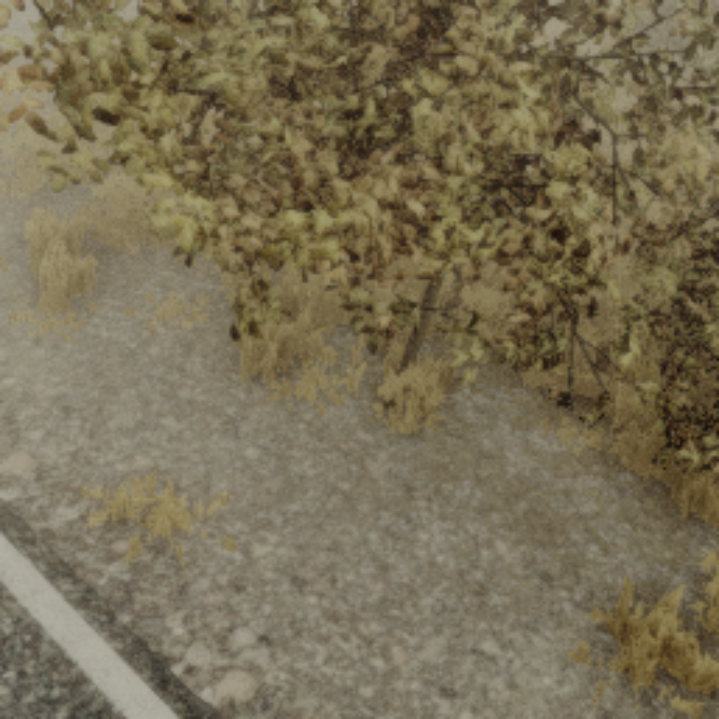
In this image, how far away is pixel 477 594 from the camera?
198 inches

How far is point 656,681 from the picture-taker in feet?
15.1

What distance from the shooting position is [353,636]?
15.5ft

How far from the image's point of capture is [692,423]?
538 centimetres

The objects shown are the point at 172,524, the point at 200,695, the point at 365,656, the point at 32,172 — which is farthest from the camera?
the point at 32,172

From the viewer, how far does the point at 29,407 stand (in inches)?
232

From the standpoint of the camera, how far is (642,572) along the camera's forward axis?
5.27 meters

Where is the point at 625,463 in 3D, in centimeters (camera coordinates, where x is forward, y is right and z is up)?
(606, 183, -70)

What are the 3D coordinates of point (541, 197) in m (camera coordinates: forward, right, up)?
(4.34, 0.91, 0.81)

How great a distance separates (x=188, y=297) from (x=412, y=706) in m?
3.79

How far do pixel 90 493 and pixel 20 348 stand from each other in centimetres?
163

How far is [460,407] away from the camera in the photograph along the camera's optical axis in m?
6.36

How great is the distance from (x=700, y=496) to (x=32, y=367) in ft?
14.8

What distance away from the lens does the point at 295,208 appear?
4.03 metres

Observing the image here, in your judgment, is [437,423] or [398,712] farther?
[437,423]

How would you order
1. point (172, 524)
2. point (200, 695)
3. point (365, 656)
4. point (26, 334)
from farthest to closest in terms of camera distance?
point (26, 334), point (172, 524), point (365, 656), point (200, 695)

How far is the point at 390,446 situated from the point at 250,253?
2391mm

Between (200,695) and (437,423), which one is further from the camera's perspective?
(437,423)

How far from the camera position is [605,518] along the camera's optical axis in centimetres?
559

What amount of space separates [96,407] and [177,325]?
1.06m

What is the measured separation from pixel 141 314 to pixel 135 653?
9.97 feet

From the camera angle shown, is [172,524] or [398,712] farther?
[172,524]

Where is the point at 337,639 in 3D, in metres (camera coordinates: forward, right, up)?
(4.70, -0.10, -1.42)
